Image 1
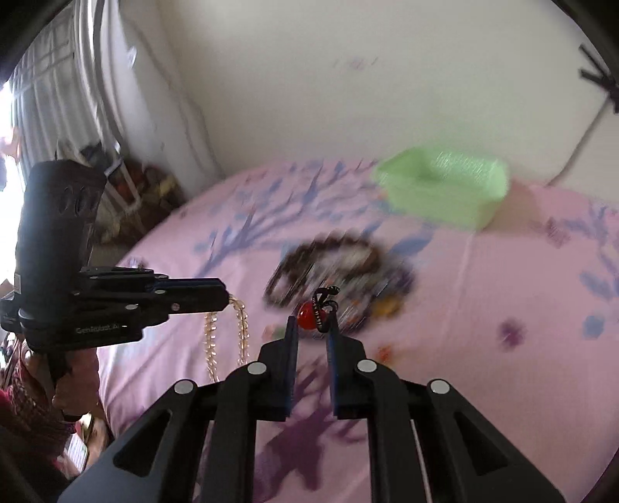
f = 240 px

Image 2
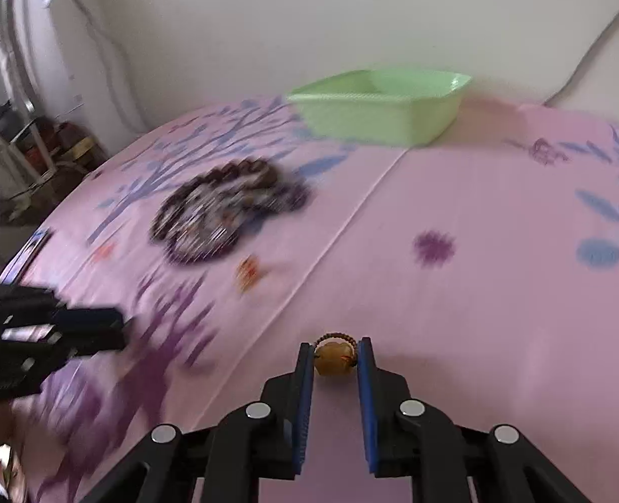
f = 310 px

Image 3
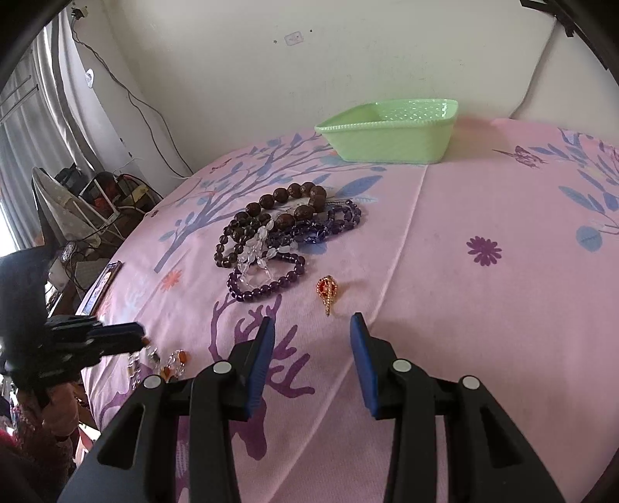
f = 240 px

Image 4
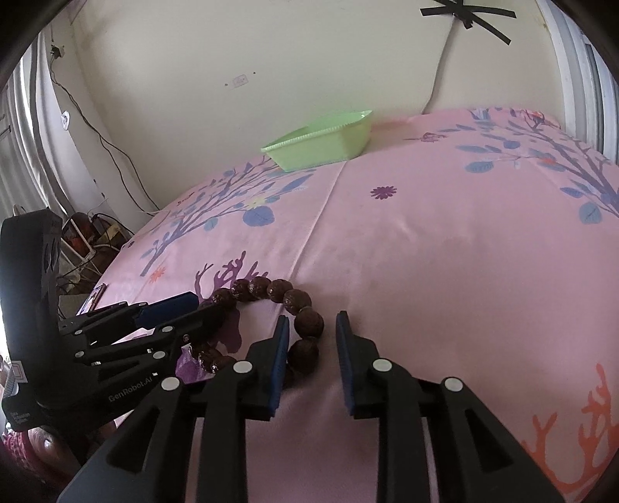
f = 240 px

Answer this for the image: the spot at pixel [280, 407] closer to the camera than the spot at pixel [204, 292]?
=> Yep.
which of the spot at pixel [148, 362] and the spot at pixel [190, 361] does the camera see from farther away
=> The spot at pixel [190, 361].
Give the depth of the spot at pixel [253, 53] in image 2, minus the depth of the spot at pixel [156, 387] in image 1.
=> 0.274 meters.
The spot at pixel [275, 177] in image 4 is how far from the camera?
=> 0.372 meters.
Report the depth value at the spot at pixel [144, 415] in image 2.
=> 0.130 meters.
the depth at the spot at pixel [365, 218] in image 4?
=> 0.190 meters.
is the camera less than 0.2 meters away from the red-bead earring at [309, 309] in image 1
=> Yep.
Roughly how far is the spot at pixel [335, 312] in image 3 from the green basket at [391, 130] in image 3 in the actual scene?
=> 0.187 meters.
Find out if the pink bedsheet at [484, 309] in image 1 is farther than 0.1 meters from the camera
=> Yep.
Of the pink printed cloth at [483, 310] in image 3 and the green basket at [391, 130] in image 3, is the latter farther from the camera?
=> Yep.
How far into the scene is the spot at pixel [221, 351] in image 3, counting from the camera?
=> 0.149 meters.
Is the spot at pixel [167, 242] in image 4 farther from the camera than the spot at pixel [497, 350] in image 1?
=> Yep.
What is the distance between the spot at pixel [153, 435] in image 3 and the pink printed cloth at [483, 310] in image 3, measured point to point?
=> 0.153 meters.
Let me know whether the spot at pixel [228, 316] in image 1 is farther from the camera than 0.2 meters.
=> Yep.
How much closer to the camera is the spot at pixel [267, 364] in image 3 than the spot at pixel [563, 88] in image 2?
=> 0.155 meters.
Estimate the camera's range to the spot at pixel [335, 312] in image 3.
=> 0.141 meters.
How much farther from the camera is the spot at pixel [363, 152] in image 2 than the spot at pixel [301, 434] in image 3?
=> 0.175 meters.
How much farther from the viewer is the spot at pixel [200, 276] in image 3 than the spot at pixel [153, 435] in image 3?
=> 0.178 meters.
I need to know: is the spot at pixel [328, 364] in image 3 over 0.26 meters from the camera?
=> Nope.
